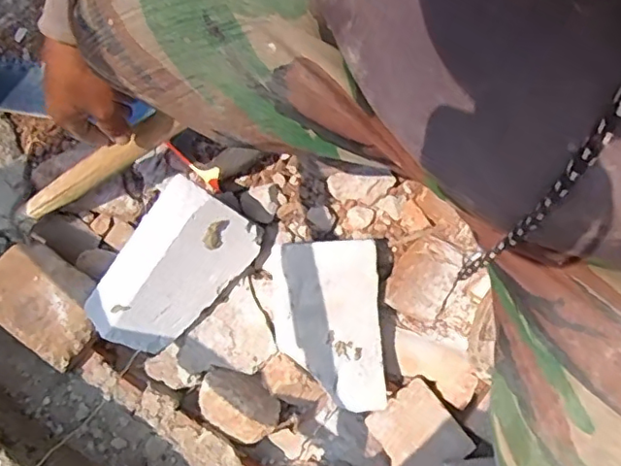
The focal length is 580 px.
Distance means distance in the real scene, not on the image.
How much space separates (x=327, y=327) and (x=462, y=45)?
45.1 cm

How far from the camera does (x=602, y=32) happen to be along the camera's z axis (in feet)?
0.681

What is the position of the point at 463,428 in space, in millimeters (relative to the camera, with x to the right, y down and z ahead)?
(186, 238, 719)

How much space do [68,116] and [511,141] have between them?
43.4 centimetres

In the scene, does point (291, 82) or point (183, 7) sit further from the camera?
point (291, 82)

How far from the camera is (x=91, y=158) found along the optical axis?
678mm

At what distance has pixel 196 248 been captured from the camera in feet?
2.174

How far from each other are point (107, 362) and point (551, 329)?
1.824 feet

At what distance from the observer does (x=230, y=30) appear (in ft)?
1.309

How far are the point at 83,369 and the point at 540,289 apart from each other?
1.849 ft

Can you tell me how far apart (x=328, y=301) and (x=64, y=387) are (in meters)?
0.347

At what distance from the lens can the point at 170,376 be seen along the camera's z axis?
759 mm

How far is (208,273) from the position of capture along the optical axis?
26.96 inches

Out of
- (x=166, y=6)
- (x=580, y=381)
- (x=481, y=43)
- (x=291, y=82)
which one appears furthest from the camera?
(x=291, y=82)

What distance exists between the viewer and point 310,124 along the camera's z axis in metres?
0.454

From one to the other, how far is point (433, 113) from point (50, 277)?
55.1 cm

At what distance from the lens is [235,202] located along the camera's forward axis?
785mm

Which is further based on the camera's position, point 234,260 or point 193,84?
point 234,260

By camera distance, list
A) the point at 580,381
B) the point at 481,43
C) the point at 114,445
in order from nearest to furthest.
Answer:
the point at 481,43 → the point at 580,381 → the point at 114,445

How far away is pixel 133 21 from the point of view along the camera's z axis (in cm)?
38.2

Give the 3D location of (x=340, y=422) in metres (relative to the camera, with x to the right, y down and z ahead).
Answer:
(0.037, 0.238, 0.735)

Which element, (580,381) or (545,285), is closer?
(580,381)

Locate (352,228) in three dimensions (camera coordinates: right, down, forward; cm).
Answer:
(5.4, -0.6, 75.6)
